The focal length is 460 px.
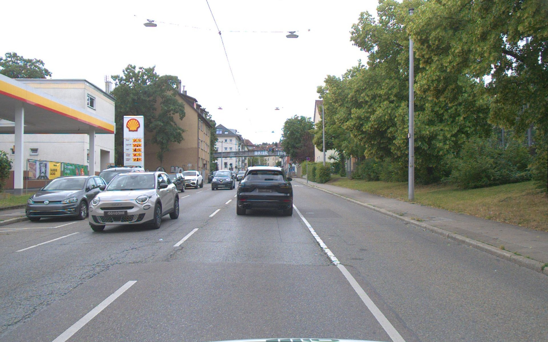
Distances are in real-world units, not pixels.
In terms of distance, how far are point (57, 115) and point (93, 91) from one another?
19.8 metres

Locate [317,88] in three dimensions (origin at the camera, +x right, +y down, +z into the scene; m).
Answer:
(5.23, -10.17, 61.80)

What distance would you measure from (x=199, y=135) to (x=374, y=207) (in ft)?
182

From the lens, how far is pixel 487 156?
847 inches

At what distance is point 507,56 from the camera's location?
1316cm

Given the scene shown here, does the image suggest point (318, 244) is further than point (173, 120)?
No

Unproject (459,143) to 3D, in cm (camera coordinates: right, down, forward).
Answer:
(912, -120, 2324)

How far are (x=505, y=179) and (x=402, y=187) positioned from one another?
24.7ft

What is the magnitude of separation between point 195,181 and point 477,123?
979 inches

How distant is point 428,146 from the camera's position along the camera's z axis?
76.0 ft

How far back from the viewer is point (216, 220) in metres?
14.3

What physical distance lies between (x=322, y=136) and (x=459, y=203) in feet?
144

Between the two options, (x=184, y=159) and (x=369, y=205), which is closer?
(x=369, y=205)

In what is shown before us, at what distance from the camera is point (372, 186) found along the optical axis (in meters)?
32.8

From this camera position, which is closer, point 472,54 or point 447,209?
point 472,54

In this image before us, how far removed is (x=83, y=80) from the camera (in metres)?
45.4

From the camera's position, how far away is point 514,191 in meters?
17.4

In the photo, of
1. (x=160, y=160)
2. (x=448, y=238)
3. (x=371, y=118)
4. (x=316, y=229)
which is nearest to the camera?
(x=448, y=238)

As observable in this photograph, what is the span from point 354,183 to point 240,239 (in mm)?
29760

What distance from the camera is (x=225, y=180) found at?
37819mm

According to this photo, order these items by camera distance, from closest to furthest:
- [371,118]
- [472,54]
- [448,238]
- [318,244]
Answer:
[318,244]
[448,238]
[472,54]
[371,118]

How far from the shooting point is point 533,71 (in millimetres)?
14317

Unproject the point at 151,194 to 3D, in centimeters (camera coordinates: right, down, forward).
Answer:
(-352, 69, 1274)
